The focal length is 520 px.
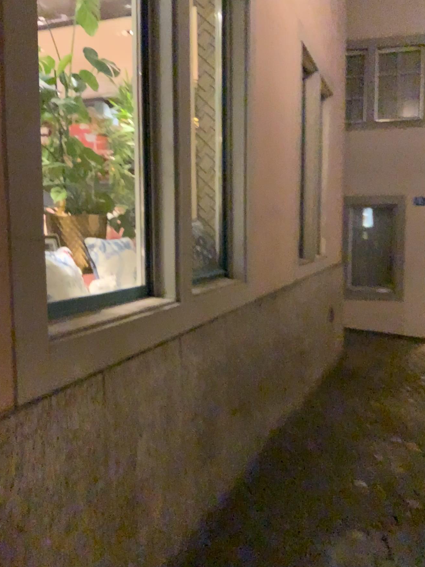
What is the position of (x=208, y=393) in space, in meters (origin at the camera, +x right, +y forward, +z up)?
(-0.02, 2.66, -0.57)

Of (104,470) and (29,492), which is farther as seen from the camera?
(104,470)

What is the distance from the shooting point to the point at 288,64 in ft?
13.5

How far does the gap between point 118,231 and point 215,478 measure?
1.43m

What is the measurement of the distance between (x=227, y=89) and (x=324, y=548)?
2.67 meters

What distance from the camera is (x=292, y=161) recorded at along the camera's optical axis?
14.5ft

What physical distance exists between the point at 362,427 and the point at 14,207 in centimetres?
395

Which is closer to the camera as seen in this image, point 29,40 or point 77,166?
point 29,40

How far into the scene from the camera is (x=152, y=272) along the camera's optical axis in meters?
2.37

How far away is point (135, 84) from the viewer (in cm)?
229

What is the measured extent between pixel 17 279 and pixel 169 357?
1.00 meters

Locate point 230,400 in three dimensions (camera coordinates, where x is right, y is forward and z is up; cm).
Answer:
(10, 297, -67)

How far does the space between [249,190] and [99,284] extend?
1506 mm

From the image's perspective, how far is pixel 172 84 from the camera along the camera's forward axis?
2.30 m

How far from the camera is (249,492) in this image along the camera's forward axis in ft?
10.3

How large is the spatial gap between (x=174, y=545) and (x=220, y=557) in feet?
0.94

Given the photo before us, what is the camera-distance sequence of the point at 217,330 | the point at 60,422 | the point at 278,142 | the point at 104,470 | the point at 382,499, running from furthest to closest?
the point at 278,142, the point at 382,499, the point at 217,330, the point at 104,470, the point at 60,422

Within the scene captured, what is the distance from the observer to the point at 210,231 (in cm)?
318

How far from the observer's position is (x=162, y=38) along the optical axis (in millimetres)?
2269

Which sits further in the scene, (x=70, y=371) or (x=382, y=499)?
(x=382, y=499)

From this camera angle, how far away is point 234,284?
308 centimetres

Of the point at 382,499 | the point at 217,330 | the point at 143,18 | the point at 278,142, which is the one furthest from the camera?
the point at 278,142

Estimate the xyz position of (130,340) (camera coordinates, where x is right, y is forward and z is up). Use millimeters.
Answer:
(-305, 1938, -213)
